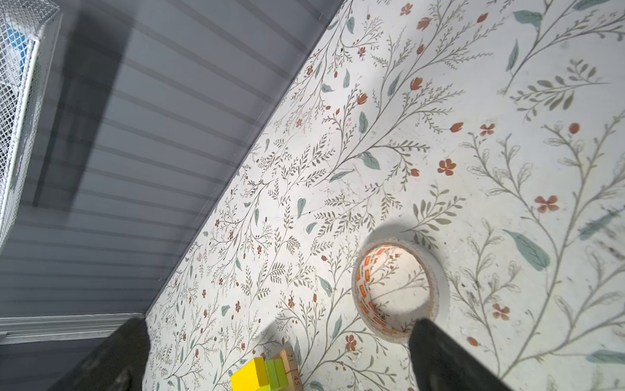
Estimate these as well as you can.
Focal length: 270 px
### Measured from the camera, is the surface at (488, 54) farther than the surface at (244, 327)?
No.

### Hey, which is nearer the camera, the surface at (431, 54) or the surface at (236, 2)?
The surface at (431, 54).

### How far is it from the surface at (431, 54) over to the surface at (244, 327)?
47 cm.

